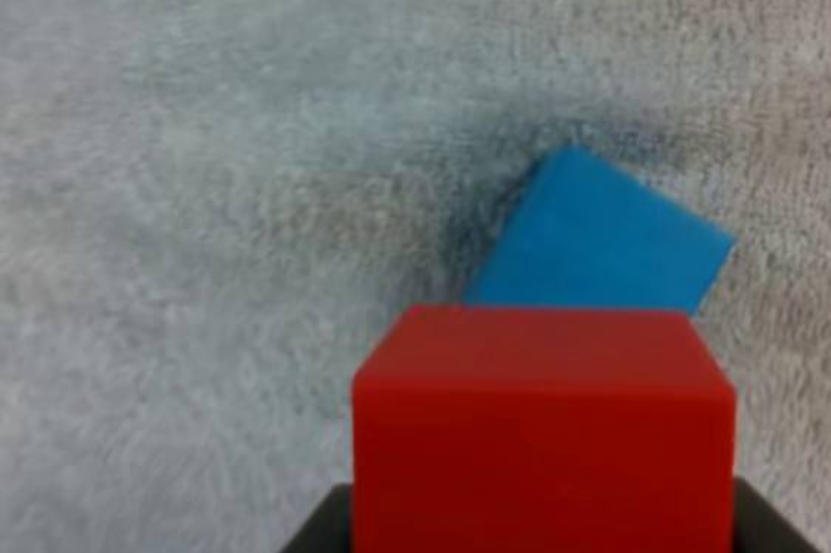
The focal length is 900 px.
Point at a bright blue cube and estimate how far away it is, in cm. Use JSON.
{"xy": [593, 238], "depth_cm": 18.3}
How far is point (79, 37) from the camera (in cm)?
20.6
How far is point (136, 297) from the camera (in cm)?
21.6
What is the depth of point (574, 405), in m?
0.09
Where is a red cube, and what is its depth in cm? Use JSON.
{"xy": [543, 451], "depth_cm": 8.8}
